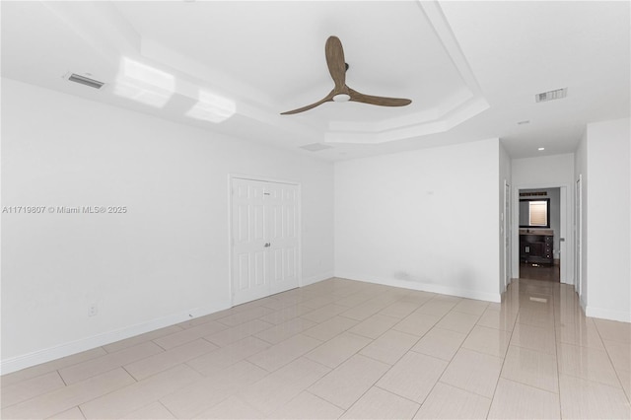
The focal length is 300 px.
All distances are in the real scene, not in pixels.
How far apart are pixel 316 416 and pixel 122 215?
3045mm

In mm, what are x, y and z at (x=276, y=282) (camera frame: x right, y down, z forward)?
(-726, 1351, 5598)

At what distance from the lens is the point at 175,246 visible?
4.06 meters

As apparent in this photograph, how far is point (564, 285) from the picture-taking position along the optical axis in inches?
237

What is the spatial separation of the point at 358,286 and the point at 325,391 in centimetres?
368

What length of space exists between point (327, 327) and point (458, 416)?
6.33ft

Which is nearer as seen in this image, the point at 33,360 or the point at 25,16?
the point at 25,16

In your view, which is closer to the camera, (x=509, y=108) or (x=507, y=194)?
(x=509, y=108)

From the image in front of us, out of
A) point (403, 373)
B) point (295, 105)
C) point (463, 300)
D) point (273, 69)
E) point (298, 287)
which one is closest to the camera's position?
point (403, 373)

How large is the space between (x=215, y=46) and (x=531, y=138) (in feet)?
16.1

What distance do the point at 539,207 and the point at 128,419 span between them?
10.4 m

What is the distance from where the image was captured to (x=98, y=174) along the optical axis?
11.1 ft

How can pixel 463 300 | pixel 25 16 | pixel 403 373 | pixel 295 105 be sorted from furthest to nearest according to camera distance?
pixel 463 300, pixel 295 105, pixel 403 373, pixel 25 16

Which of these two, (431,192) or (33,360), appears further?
(431,192)

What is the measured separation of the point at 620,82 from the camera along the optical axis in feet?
9.42

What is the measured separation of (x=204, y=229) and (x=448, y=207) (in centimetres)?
419

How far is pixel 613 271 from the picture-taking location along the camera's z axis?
161 inches

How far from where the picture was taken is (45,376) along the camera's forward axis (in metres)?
2.74

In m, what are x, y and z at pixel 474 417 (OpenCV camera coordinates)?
(1.14, 1.49, 2.15)

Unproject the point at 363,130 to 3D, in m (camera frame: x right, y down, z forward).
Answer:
(0.83, -1.38, 5.21)

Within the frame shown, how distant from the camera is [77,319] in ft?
10.5

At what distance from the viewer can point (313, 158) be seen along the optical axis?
643 cm

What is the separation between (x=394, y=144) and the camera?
17.6 feet
